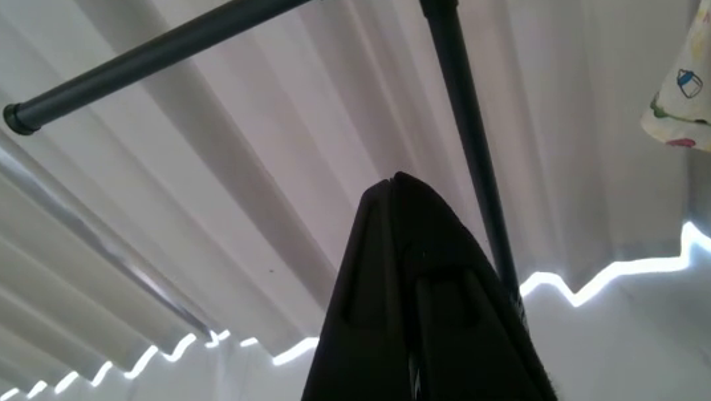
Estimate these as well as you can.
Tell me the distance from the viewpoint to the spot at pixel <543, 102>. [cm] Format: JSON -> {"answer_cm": 82.4}
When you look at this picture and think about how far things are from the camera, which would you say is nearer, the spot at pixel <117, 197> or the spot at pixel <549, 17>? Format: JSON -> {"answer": "spot at pixel <549, 17>"}
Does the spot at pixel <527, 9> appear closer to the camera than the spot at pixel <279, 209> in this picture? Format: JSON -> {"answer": true}
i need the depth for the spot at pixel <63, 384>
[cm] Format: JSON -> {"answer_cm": 166.1}
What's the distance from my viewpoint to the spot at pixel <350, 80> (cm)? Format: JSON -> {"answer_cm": 78.9}
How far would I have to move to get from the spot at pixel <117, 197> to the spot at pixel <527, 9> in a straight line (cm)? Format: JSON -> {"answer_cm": 87.4}
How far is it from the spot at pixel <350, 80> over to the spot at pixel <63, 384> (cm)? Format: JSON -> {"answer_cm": 170.9}
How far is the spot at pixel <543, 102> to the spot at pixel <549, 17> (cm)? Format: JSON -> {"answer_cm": 16.2}
